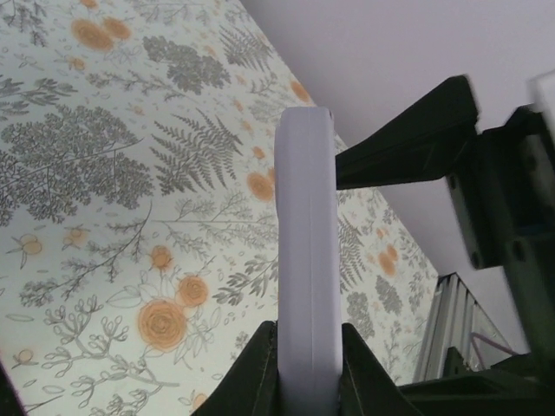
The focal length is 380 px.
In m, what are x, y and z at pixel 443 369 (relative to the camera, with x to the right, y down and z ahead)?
(0.246, 0.240, 0.539)

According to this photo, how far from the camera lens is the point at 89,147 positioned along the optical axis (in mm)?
330

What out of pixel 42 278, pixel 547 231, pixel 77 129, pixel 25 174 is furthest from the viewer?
pixel 77 129

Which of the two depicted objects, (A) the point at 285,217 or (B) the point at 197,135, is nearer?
(A) the point at 285,217

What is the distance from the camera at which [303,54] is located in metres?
0.73

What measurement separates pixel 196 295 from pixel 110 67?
0.25 m

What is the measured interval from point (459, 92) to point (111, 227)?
0.884 ft

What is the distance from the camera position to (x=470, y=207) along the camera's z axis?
17.0 centimetres

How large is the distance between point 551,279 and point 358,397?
94 millimetres

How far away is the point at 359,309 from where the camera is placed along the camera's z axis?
18.66 inches

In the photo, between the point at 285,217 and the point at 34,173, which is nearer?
the point at 285,217

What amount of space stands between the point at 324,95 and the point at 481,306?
1.779 feet

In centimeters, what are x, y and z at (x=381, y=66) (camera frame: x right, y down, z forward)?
(19.1, -26.1, 67.8)

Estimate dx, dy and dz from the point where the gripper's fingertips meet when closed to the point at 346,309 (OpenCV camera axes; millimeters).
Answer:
(77, 90, 361)

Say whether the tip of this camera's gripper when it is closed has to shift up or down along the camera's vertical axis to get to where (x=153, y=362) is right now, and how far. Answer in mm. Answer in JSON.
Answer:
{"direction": "down", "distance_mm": 78}

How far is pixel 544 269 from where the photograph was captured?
11.7cm

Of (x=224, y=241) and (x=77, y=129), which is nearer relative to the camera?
(x=77, y=129)

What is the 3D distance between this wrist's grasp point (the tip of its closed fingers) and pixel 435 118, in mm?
98

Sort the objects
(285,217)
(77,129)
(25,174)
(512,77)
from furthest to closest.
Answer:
(512,77) → (77,129) → (25,174) → (285,217)

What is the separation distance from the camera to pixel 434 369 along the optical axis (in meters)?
0.52

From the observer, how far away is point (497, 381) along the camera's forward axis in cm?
14.5

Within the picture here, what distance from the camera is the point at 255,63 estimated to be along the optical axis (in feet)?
2.02

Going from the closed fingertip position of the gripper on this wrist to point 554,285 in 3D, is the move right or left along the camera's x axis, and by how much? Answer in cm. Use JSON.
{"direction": "right", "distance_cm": 8.2}

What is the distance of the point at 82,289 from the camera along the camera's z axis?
270 mm

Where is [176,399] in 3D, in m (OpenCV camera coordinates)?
(-0.072, 0.138, 0.273)

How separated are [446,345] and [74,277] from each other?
0.54 metres
